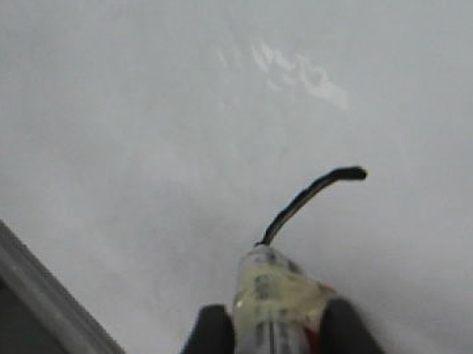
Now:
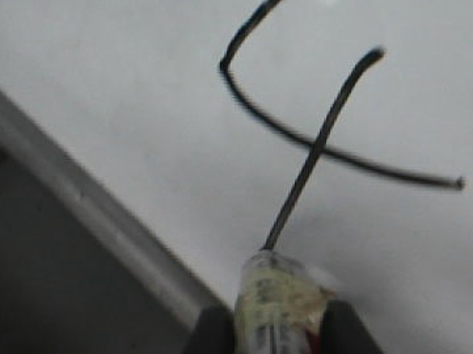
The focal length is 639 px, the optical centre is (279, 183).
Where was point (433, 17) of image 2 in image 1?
[436, 219]
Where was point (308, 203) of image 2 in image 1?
out of view
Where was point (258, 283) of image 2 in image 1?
moved
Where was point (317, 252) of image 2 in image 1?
out of view
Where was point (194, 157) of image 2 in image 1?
hidden
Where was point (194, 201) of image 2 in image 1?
out of view
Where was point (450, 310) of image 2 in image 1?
out of view
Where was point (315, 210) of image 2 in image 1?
out of view
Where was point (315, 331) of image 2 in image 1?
on the gripper
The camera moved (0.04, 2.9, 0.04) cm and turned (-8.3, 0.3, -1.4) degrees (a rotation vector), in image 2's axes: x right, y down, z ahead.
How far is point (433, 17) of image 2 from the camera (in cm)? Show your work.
In image 1: (436, 219)
Lens distortion: small
Without the rotation = (436, 219) rotated by (8.3, -0.3, 1.4) degrees = (433, 130)
Disparity in y = 130 - 17 = 113 px
Pixels from centre = 130 - 183 = -53 px
Depth = (focal length · move down - pixels from centre · move ahead) / disparity = (639 · 2.9 - (-53) · 0.04) / 113 = (1853.1 - (-2.12)) / 113 = 1855.22 / 113 = 16.4 cm
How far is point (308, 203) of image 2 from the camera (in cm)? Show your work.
In image 1: out of view, so can't triangulate
Depth by eye ≈ 19.6 cm
